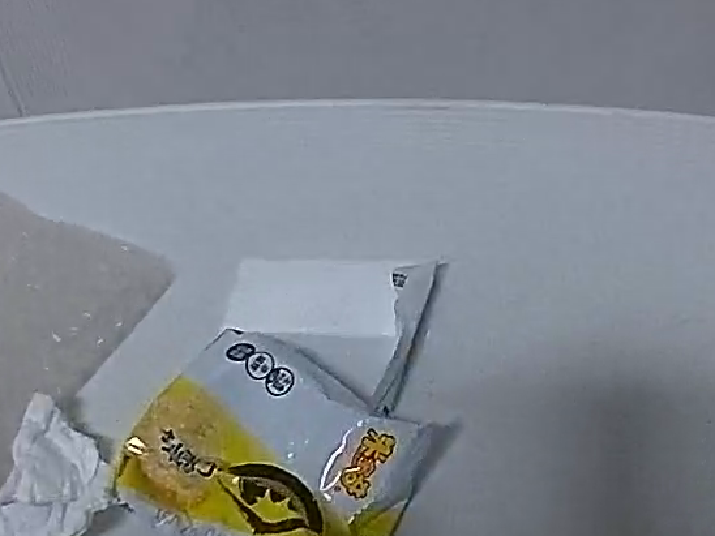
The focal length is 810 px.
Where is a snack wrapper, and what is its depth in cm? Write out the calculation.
Position in the image: (257, 454)
Endpoints: (158, 394), (391, 535)
Span in the image = √((391 − 158)² + (535 − 394)²) = 272 px
Real span ≈ 9.0 cm
Distance from the camera = focal length × real span ÷ span in the image = 810 × 9.0 ÷ 272 = 26.8 cm
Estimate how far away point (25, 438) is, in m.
0.263
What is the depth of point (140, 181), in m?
0.353
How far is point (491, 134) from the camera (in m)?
0.353
